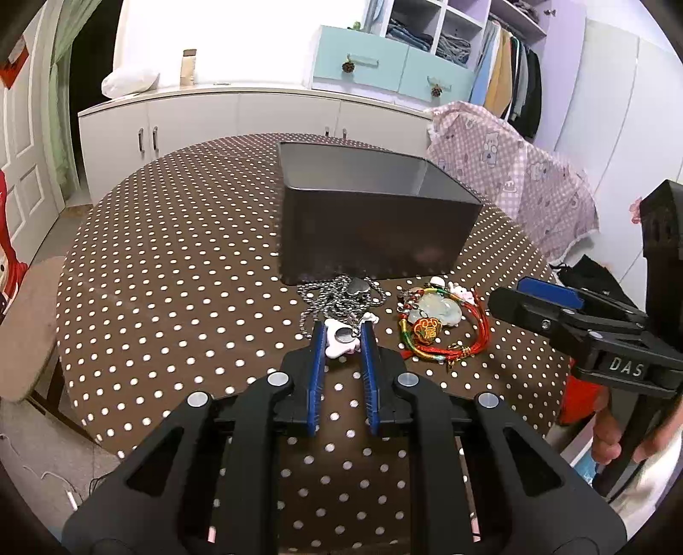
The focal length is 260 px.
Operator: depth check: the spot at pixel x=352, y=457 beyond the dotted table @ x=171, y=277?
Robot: No.
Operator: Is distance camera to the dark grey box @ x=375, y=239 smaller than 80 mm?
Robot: No.
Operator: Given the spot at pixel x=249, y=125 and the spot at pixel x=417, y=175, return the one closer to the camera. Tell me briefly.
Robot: I'd say the spot at pixel x=417, y=175.
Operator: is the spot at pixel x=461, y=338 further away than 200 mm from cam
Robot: No.
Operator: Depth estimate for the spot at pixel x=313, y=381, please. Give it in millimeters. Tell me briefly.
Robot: I'd say 79 mm.
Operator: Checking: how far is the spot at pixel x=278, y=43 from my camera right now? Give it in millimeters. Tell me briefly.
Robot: Roughly 948 mm from the viewpoint.
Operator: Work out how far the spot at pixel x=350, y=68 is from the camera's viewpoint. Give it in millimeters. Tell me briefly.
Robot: Maybe 826 mm.
